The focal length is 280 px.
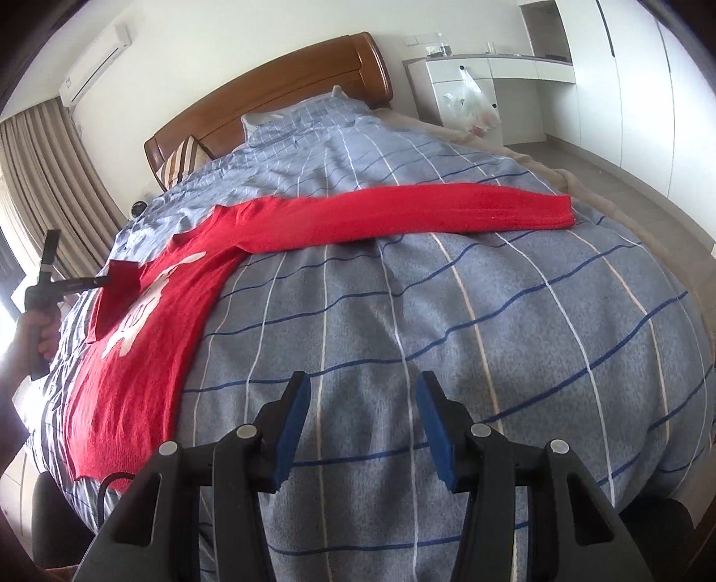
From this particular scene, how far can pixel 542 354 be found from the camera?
0.106 m

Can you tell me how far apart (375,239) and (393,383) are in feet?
0.442

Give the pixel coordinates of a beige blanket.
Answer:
[632, 226]

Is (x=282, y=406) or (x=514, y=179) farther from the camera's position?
(x=514, y=179)

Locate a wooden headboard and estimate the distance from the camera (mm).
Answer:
(278,90), 1262 mm

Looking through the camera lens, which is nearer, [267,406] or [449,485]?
[449,485]

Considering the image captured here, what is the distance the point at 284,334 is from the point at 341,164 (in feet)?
1.108

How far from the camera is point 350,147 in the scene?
45.8 cm

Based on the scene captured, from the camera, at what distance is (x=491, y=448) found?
6.5cm

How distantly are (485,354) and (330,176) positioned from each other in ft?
1.198

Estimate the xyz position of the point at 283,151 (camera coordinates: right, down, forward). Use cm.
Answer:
(-29.4, -59.6, 89.6)

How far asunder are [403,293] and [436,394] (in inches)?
3.66

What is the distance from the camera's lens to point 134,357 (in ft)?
0.691

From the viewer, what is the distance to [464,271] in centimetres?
16.4

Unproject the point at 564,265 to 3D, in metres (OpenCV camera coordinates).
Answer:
(0.117, -0.025, 0.126)

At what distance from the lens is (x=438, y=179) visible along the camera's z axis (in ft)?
0.877

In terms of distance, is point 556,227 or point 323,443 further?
point 556,227

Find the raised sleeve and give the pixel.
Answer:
(121,291)

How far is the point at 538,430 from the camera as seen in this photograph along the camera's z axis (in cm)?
8.9

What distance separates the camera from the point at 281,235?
10.61 inches

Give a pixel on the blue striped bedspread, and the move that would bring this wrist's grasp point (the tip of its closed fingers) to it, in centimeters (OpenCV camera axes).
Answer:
(448, 314), offset (4.8, -3.3, 2.0)

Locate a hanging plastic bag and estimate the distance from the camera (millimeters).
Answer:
[470, 108], 1138 millimeters
